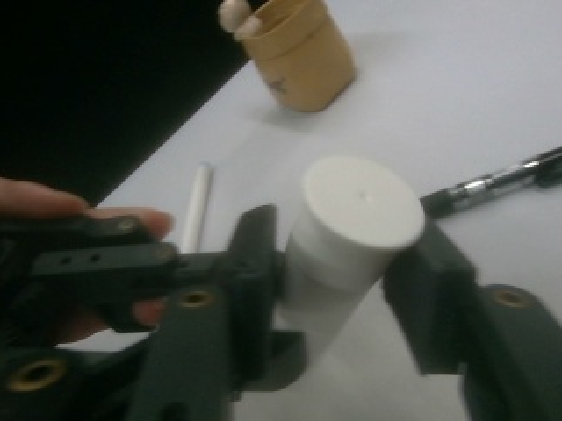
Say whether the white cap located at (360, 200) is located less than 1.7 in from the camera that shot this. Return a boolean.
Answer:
false
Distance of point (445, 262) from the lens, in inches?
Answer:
2.8 in
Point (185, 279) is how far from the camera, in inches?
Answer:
4.5 in
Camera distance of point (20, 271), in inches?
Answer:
5.1 in
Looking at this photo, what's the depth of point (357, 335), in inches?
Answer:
6.9 in
